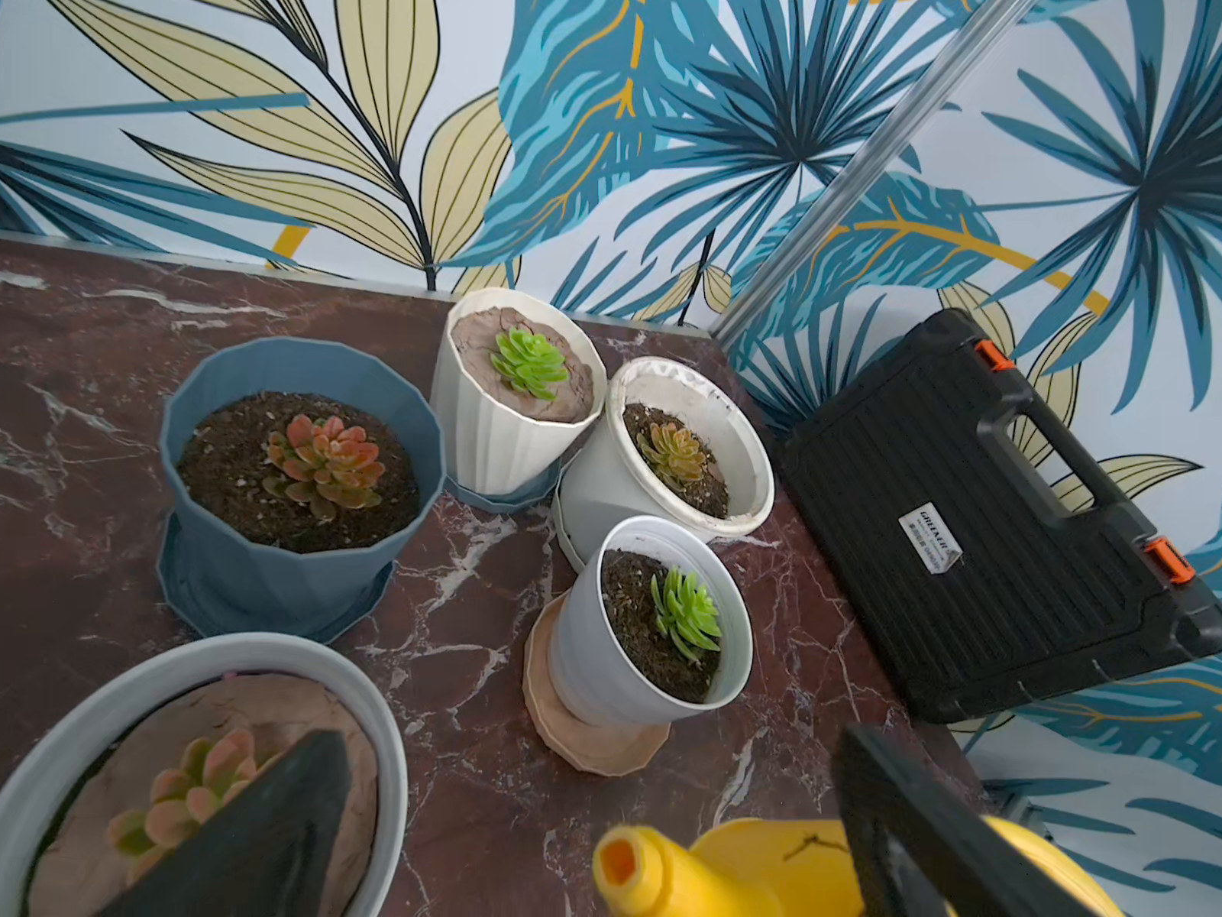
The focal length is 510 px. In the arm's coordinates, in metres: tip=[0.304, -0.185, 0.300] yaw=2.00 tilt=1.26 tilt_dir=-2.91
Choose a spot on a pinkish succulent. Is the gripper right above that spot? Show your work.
Pinkish succulent: at (191, 787)
Where the gripper would land: (365, 856)
Offset right in the picture ~ -0.068 m
Offset up in the picture ~ 0.015 m
Picture right, in the arm's axes = (cos(yaw), sin(yaw)) = (cos(2.00), sin(2.00)) = (-0.416, 0.909)
Picture up, in the arm's axes = (-sin(yaw), cos(yaw)) = (-0.909, -0.416)
Move = offset right * picture right + offset up * picture up = -0.068 * (-0.416, 0.909) + 0.015 * (-0.909, -0.416) = (0.015, -0.068) m
Target = tip + move = (0.304, -0.185) + (0.015, -0.068) = (0.319, -0.253) m
Distance to move = sqrt(0.015**2 + (-0.068)**2) = 0.070 m
Lined up (within 0.02 m)? 0.070 >= 0.02, so no
